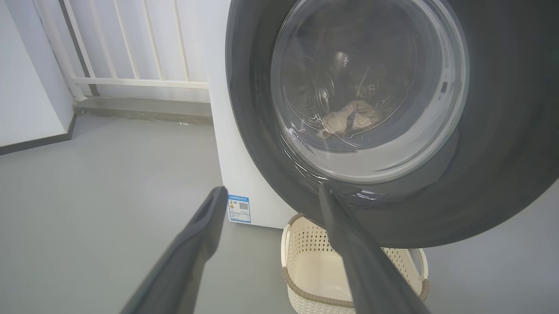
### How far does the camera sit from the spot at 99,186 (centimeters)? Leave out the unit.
85.2

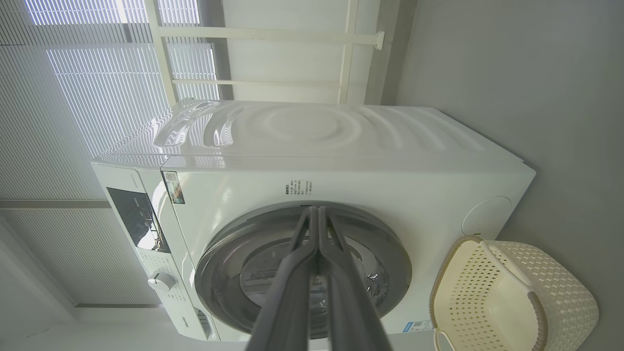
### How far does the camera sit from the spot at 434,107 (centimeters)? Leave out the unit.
82.0

